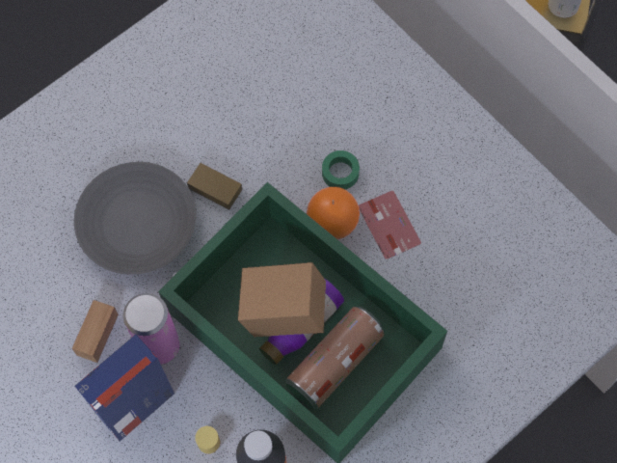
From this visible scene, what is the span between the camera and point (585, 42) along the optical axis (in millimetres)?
2507

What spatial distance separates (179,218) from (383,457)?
0.413 m

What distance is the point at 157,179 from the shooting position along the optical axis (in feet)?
5.203

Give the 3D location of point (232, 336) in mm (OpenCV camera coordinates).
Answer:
(-97, 134, 1514)

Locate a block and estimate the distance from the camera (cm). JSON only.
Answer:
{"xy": [94, 331], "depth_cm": 148.7}

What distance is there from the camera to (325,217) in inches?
59.57

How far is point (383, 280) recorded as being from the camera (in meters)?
1.463

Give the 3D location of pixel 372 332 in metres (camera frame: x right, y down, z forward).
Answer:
(0.080, 0.125, 1.464)

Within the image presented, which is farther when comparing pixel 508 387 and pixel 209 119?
pixel 209 119

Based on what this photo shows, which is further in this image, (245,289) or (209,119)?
(209,119)

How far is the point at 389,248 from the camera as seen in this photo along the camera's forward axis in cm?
155.8

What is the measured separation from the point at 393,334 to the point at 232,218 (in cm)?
25.4

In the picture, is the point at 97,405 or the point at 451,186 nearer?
the point at 97,405

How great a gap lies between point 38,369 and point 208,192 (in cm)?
31.9

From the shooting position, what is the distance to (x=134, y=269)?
1.531m

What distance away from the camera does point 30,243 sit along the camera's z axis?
5.148 feet

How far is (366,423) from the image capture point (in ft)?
4.628

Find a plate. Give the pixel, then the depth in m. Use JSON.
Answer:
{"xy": [134, 218], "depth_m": 1.576}

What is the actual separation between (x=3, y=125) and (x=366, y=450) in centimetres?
67.2
